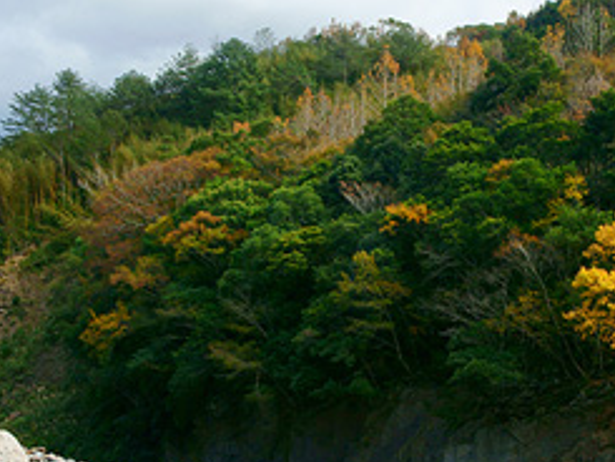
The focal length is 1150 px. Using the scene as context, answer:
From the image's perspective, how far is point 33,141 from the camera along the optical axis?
2476 inches

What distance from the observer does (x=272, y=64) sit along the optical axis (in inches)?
2613

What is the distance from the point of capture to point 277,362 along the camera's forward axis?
35.6m

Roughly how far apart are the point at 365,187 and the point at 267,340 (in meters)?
5.94

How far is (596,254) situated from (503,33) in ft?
115

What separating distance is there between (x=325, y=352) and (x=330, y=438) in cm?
392

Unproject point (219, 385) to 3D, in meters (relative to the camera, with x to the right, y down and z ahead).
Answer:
(-3.01, 5.32, 39.44)

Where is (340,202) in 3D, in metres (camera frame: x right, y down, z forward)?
(1.12, -0.98, 39.21)

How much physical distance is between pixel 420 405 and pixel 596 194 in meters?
7.97

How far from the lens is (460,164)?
33411 millimetres

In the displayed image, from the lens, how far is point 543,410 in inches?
1211

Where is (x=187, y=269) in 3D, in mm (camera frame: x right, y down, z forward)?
(-4196, 1370, 40238)

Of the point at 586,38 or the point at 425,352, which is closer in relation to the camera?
the point at 425,352

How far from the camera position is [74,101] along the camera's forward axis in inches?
2562

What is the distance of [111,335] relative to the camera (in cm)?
4161

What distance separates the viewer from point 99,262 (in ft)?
152

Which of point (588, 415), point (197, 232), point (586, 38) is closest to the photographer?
point (588, 415)

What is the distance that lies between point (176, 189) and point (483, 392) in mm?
18034

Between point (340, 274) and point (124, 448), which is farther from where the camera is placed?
point (124, 448)

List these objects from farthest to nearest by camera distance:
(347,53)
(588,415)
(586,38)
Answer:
1. (347,53)
2. (586,38)
3. (588,415)

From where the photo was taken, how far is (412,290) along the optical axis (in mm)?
33341

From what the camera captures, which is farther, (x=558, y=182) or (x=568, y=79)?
(x=568, y=79)

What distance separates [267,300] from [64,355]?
638 inches
